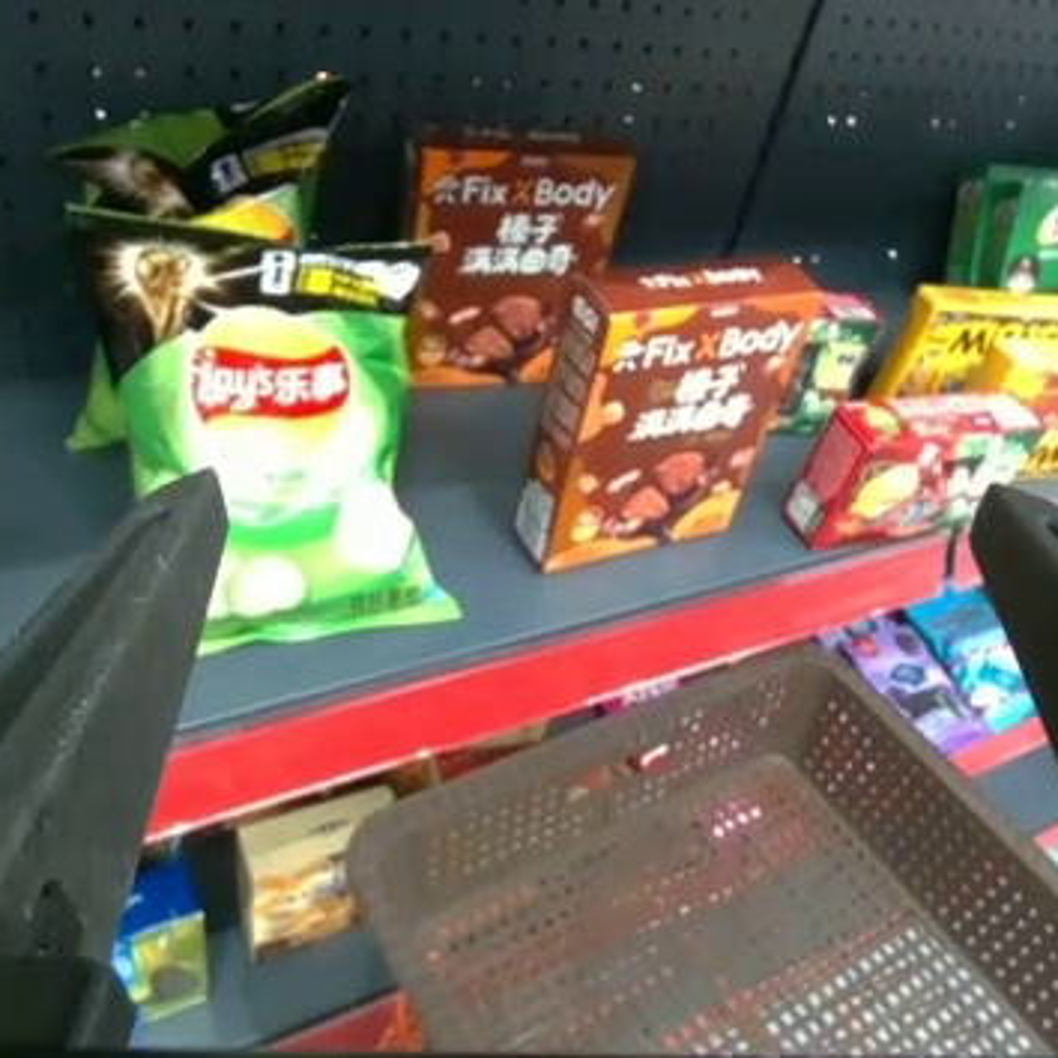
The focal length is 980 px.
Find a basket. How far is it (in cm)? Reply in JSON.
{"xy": [748, 868], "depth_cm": 62.5}
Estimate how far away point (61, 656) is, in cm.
9.3
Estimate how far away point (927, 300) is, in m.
0.702
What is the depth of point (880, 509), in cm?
62.2
